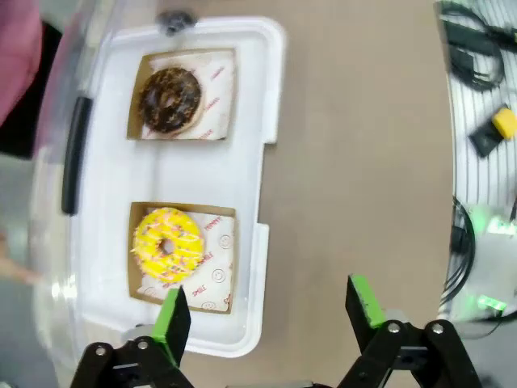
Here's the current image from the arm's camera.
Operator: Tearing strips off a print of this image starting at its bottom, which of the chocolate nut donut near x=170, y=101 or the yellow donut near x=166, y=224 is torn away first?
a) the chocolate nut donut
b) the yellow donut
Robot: b
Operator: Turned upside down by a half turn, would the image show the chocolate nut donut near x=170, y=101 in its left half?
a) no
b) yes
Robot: a
